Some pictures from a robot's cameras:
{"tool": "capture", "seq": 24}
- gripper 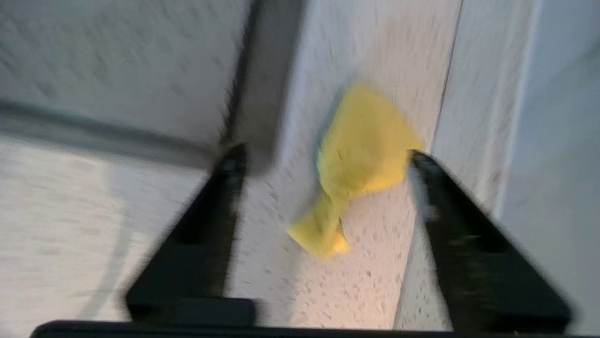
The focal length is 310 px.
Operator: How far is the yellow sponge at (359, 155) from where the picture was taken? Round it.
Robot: 7 in.
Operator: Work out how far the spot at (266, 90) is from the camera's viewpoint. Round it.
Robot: 7 in.
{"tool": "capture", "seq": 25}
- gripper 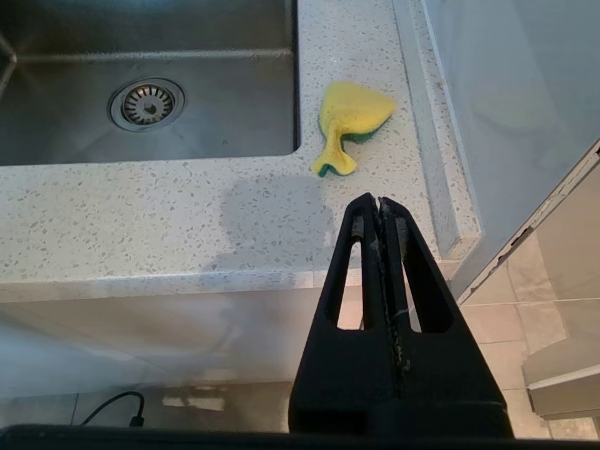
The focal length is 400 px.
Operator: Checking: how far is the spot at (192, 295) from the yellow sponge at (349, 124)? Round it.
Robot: 7 in.
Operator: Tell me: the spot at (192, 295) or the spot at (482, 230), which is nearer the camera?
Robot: The spot at (482, 230).
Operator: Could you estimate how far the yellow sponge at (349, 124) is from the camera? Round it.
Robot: 13 in.
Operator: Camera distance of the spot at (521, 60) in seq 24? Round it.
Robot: 7 in.
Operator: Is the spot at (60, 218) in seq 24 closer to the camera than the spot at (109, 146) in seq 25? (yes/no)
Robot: Yes.
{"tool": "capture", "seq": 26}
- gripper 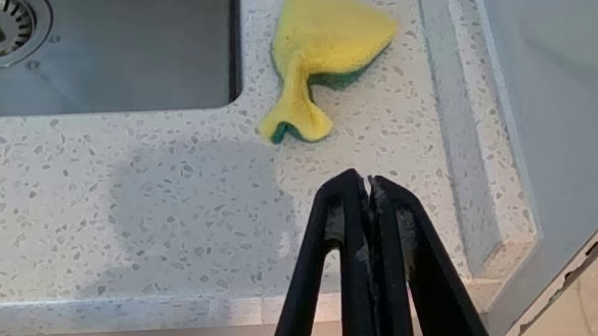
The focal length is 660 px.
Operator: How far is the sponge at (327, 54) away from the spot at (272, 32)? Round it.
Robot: 2 in.
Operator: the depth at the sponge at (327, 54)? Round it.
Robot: 13 in.
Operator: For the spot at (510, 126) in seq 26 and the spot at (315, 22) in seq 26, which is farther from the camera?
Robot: The spot at (315, 22) in seq 26.
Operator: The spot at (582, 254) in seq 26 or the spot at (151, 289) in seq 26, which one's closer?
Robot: The spot at (582, 254) in seq 26.
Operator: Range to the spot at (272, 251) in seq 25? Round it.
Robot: 12 in.
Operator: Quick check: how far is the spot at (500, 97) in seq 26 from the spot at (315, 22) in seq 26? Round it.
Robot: 4 in.
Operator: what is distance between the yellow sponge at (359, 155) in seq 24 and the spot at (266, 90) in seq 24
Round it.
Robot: 3 in.
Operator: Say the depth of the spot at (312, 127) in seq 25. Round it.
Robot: 14 in.
